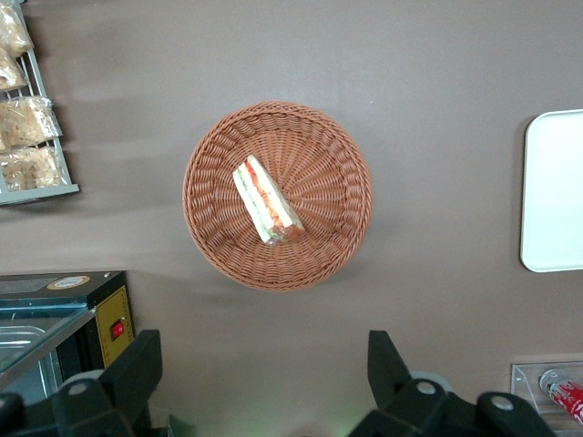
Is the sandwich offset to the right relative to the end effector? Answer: No
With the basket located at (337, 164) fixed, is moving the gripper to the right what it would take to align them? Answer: Yes
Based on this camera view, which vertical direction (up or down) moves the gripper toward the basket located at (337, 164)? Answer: Up
